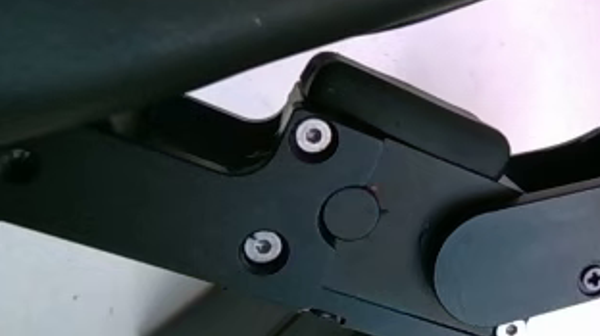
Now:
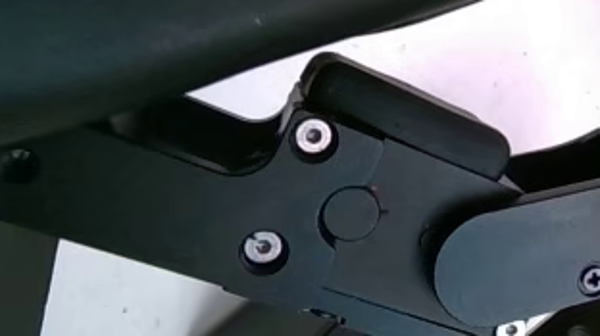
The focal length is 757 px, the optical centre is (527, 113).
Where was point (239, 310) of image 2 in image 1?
[199, 298]
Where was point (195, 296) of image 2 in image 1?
[152, 284]
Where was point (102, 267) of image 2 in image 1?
[53, 254]
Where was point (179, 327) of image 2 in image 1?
[134, 316]
